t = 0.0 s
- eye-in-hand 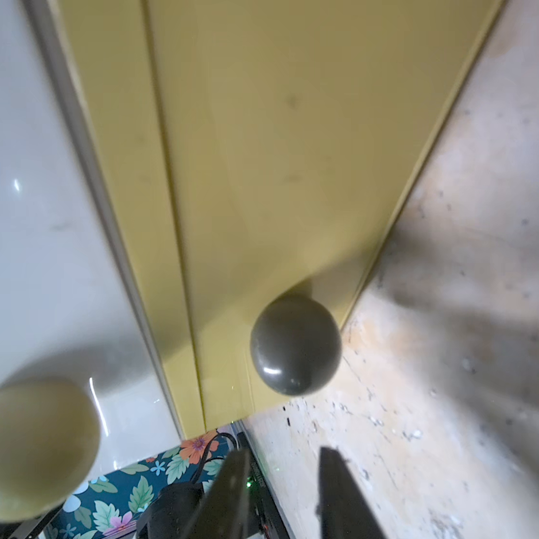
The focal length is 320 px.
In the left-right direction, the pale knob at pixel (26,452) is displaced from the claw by five centimetres left.
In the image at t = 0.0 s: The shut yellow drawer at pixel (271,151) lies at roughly six centimetres from the camera.
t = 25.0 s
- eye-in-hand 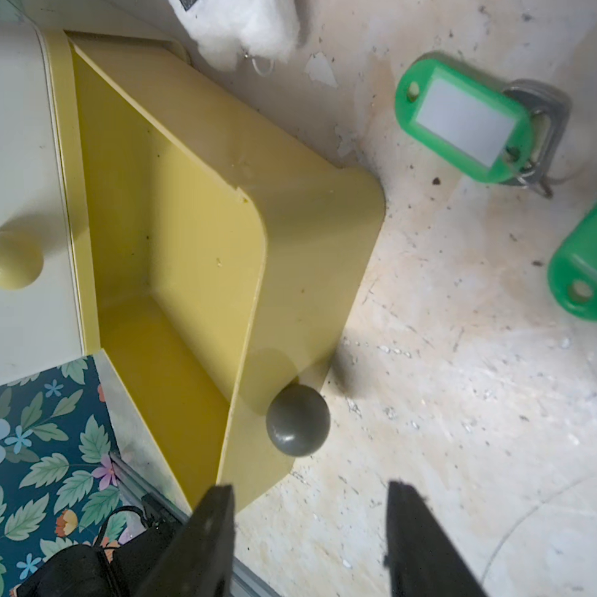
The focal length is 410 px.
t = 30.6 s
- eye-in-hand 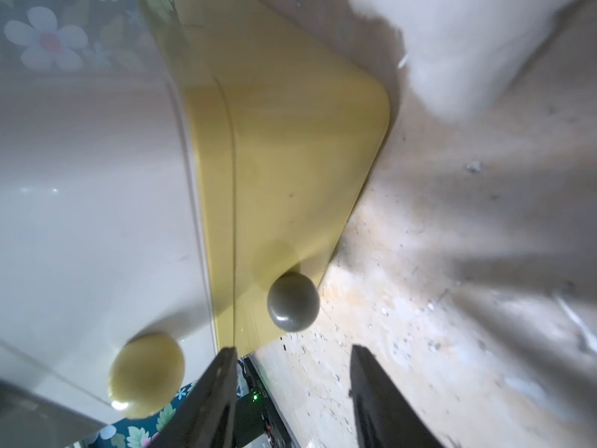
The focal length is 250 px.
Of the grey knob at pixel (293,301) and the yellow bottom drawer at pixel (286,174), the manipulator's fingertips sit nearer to the grey knob.
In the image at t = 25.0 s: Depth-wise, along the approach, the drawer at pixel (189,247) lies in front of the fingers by twenty centimetres.
